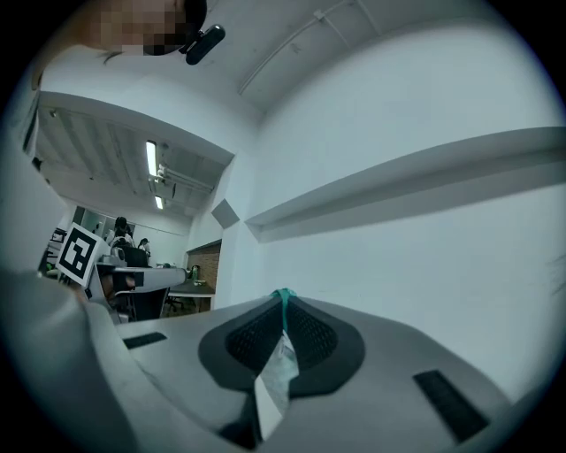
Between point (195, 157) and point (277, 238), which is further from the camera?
point (195, 157)

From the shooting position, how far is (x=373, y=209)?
0.512 metres

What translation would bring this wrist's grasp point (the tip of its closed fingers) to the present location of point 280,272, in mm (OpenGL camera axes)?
(-19, -226, -714)

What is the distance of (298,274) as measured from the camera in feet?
2.356

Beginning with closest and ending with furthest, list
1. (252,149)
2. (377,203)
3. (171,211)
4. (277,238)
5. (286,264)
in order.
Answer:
(377,203) < (286,264) < (277,238) < (252,149) < (171,211)

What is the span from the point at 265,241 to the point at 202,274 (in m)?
2.234

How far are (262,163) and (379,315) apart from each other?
1.253m

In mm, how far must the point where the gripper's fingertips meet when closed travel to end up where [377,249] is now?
519

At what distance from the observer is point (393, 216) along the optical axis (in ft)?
1.467

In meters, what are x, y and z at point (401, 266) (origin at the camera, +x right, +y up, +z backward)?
(0.423, -0.137, -0.384)

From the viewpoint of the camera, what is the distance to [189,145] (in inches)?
39.77

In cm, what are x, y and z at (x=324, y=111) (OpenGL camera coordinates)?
(24.4, 73.0, -66.1)

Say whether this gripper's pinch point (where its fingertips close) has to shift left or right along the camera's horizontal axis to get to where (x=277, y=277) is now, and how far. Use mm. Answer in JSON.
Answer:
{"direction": "left", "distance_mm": 42}

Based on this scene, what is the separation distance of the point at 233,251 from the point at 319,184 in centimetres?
78.4

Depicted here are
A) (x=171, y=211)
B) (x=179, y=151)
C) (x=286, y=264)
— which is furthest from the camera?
(x=171, y=211)

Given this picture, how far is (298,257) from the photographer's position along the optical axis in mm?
748

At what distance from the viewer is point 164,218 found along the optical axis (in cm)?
448.3

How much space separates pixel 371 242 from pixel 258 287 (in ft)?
2.654

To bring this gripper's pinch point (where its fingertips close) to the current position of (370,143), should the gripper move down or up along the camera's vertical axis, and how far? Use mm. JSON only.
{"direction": "up", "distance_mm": 382}

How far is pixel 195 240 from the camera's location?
3.114 meters

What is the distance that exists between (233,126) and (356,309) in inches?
72.35

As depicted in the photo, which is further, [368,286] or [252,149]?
[252,149]

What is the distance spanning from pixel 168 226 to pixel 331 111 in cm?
653.7

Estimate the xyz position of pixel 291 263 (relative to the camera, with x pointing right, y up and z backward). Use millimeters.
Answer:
(38, -204, -778)

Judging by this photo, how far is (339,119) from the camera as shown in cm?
55.7

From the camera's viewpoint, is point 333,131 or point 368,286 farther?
point 333,131

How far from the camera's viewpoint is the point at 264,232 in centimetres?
105.8
